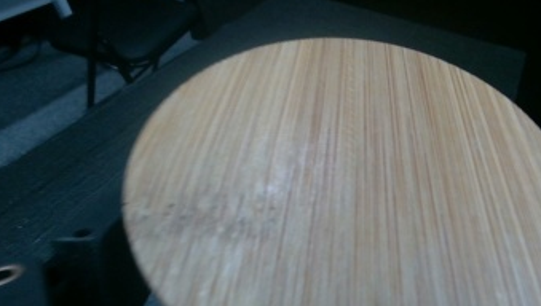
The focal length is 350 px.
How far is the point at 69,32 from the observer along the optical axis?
1375 millimetres

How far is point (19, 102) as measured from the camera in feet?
6.001

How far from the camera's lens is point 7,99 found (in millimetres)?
1846

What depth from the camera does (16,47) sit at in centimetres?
219.9
